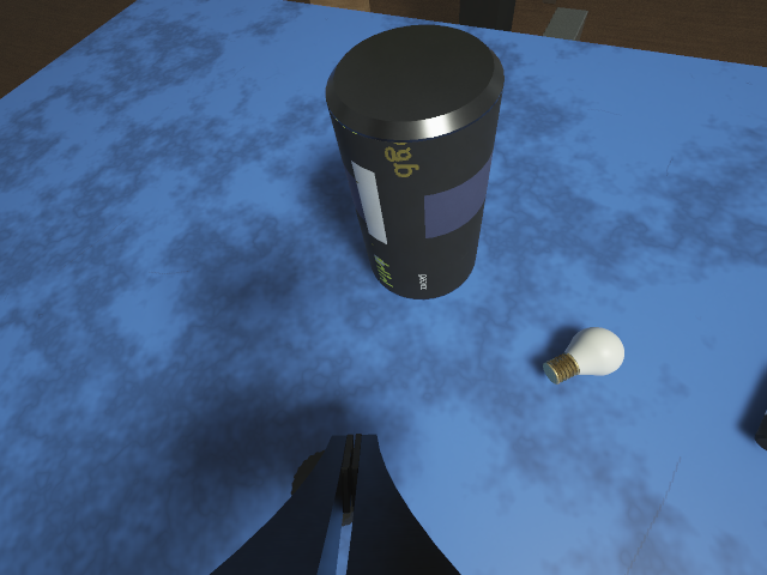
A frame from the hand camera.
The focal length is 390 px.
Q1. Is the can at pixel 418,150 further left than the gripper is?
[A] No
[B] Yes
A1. [A] No

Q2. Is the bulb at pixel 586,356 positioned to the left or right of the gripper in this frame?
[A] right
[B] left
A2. [A] right

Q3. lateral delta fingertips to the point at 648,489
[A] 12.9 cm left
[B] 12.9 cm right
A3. [B] 12.9 cm right

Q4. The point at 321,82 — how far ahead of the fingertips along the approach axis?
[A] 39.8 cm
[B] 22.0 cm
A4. [B] 22.0 cm

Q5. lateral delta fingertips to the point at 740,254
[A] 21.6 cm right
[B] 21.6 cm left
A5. [A] 21.6 cm right

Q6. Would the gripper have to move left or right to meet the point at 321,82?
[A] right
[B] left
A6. [B] left

